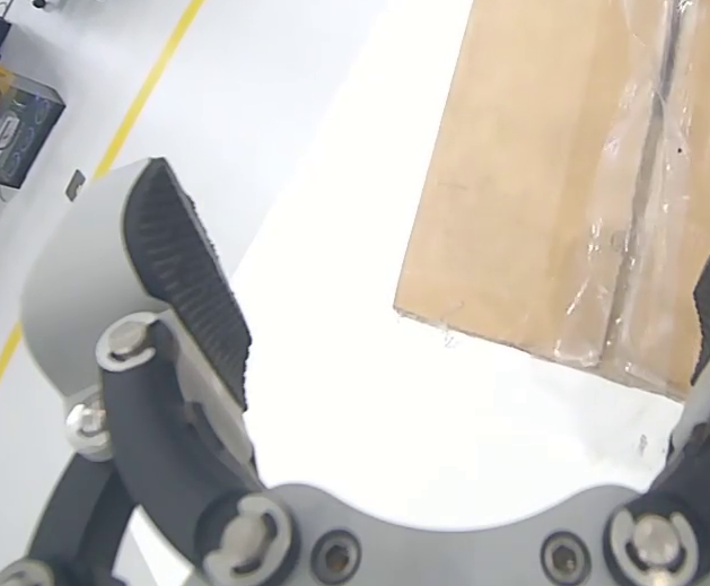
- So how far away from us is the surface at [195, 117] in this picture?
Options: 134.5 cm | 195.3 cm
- 195.3 cm
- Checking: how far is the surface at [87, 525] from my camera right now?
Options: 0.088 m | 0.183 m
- 0.088 m
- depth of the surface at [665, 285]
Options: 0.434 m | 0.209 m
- 0.209 m
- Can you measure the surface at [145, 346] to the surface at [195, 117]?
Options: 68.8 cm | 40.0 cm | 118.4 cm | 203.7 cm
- 203.7 cm
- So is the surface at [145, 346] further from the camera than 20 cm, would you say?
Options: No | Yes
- No
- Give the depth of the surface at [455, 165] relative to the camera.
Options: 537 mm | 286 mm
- 286 mm
